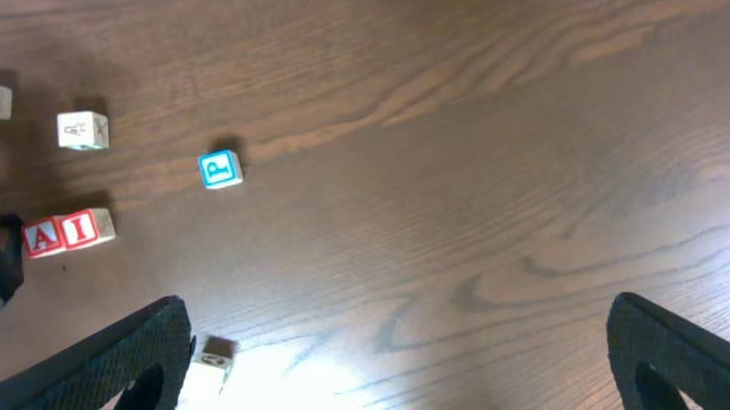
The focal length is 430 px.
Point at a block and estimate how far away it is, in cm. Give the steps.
Pixel: (83, 125)
Endpoints: (81, 112), (84, 149)
Apparent size = √((84 - 81)² + (149 - 112)²) = 37 px
True size ≈ 3.4 cm
Distance = focal length · true size / apparent size = 430 · 3.4 / 37 = 39.5 cm
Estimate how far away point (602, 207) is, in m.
0.47
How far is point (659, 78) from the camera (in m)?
0.50
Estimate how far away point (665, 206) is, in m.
0.48
